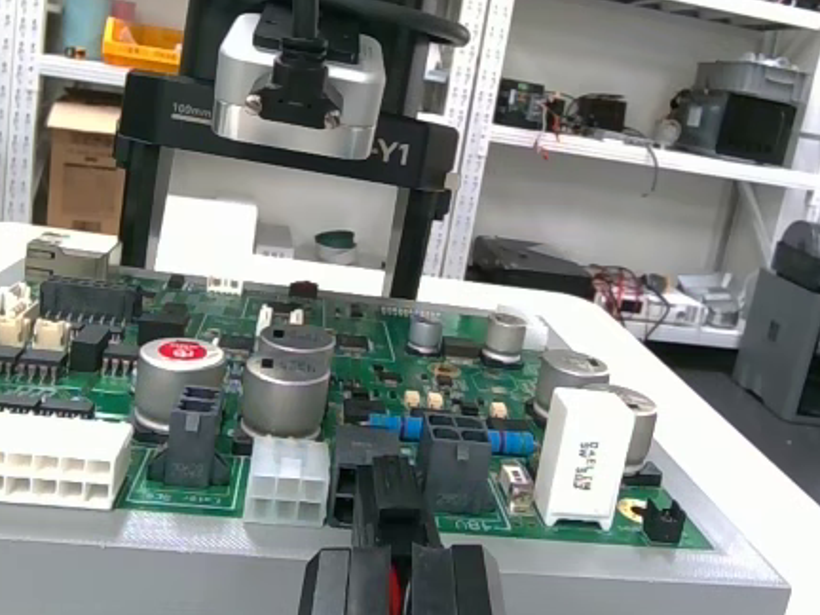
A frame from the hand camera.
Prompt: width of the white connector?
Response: About 1.5 centimetres.

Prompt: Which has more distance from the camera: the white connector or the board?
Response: The board.

